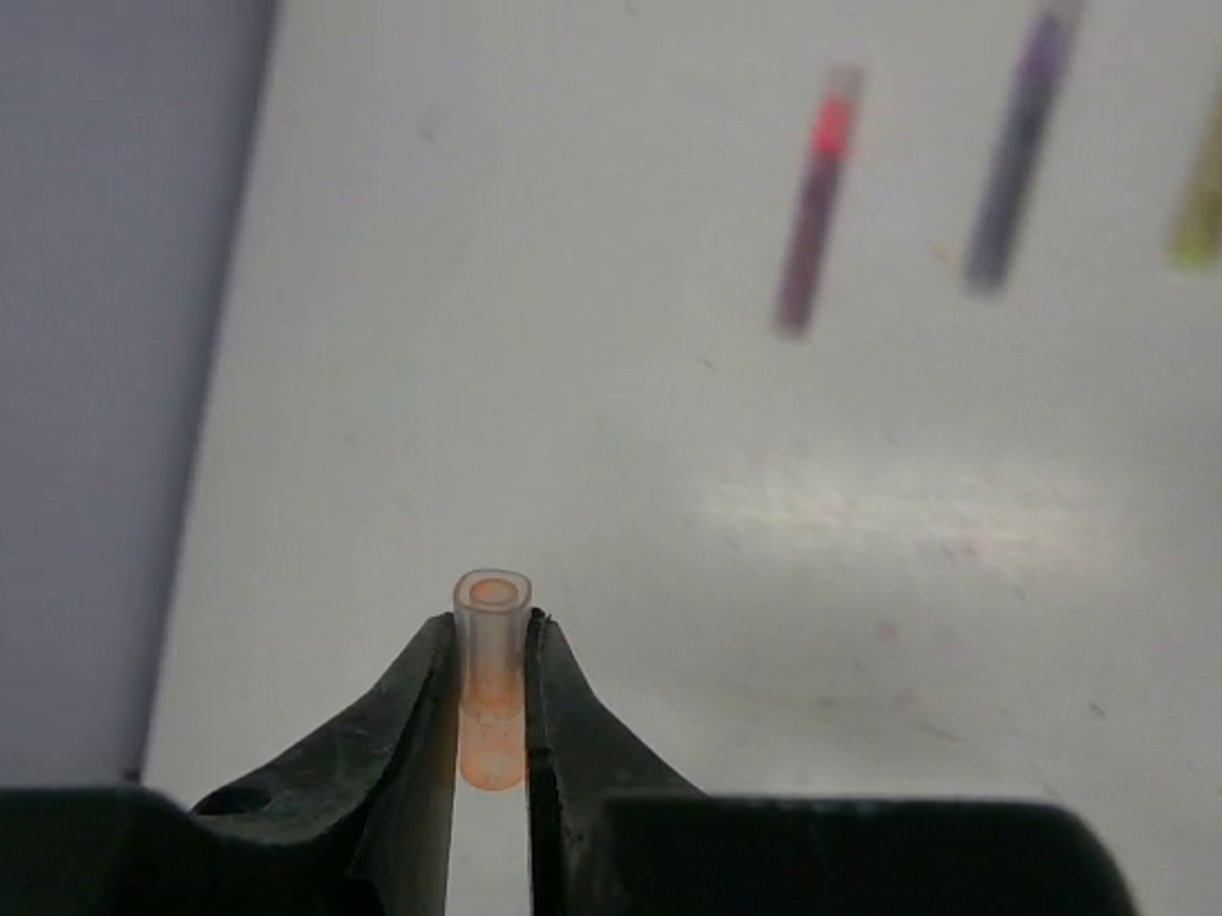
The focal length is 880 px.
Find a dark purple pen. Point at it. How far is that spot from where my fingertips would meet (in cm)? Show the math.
Where the fingertips would meet: pixel (493, 640), depth ≈ 14.9 cm
Dark purple pen: pixel (843, 94), depth ≈ 37.1 cm
Ahead = object depth − fingertip depth = 37.1 − 14.9 = 22.2 cm
Right of the fingertips ≈ 14.1 cm
Down from the fingertips ≈ -20.4 cm
Distance = √(ahead² + right² + down²) = √(22.2² + 14.1² + (-20.4)²) = 33.3 cm
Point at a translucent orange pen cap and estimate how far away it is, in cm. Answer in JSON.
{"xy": [490, 597], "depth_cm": 14.2}
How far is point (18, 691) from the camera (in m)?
0.700
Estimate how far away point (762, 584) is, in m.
0.371
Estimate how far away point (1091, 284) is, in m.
0.301
